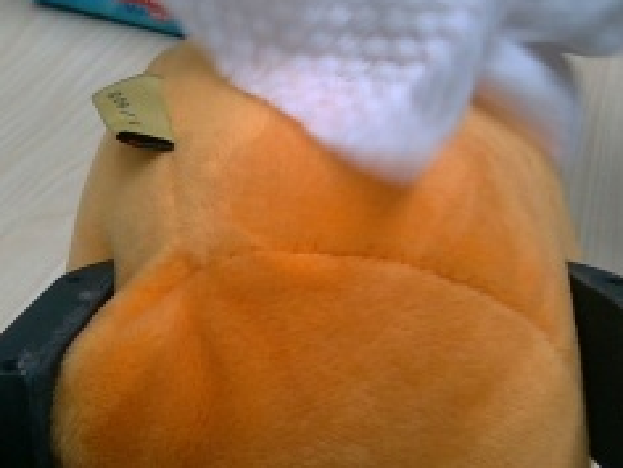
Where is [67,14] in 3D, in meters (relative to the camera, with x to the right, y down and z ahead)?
(-0.144, -0.129, 0.335)

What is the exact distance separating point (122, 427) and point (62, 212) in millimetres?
179

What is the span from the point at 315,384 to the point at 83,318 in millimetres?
33

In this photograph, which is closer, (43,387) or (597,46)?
(43,387)

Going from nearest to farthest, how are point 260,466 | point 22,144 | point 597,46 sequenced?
1. point 260,466
2. point 597,46
3. point 22,144

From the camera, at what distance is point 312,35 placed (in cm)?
8.5

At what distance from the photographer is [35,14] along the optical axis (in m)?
0.334

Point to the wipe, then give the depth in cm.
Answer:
(386, 30), 8.1 cm

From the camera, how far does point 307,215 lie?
2.86 inches

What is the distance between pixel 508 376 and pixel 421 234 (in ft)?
0.067

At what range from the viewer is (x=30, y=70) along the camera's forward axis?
0.292 metres

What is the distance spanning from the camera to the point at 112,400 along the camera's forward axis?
0.063m

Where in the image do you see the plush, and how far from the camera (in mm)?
(320,337), 67 mm

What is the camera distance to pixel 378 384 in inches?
2.59

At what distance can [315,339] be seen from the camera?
0.067 meters

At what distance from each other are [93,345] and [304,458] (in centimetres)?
2.8

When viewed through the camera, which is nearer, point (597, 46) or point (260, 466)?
point (260, 466)

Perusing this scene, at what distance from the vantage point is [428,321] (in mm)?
70

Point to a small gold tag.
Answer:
(138, 117)

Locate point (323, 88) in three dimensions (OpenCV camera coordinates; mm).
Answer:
(1, -19, 78)
